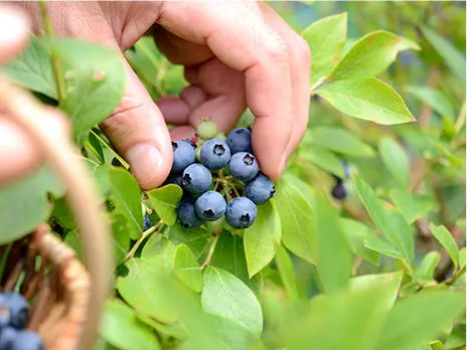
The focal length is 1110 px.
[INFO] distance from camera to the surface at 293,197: 46 cm.
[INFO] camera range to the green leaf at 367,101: 48 cm.
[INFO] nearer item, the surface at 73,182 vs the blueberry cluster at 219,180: The surface at 73,182.
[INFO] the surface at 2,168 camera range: 32 cm.
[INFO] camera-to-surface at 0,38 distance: 33 cm.
